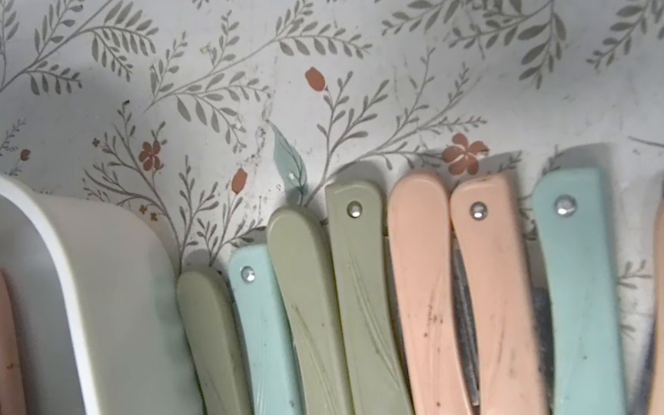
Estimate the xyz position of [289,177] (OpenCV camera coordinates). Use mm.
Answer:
(-17, -11, 209)

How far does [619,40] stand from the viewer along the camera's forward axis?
16.3 cm

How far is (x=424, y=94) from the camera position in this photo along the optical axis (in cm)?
18.8

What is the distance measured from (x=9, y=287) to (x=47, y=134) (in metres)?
0.077

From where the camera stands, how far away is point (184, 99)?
230 millimetres

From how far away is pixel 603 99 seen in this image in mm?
164

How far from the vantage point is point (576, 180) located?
15.8cm

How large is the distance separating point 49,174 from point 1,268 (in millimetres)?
55

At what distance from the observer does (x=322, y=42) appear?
0.668 ft

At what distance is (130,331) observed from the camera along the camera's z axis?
0.624ft

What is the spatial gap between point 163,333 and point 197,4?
0.423ft

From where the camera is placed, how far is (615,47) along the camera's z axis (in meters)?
0.163

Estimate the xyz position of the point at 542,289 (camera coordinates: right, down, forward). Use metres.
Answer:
(0.070, 0.026, 0.169)

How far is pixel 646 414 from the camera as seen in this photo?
15.1 cm

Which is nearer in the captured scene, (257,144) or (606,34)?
(606,34)

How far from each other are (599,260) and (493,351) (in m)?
0.043

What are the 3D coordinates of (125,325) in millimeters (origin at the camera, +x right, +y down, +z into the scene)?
(-75, 41, 189)

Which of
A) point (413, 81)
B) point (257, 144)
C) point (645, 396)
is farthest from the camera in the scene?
point (257, 144)

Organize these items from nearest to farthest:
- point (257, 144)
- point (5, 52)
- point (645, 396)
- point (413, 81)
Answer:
point (645, 396) < point (413, 81) < point (257, 144) < point (5, 52)

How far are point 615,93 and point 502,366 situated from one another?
0.089 meters

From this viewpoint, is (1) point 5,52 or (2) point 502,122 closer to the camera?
(2) point 502,122

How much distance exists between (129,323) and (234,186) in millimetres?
65

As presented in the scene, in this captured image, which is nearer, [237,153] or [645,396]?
[645,396]
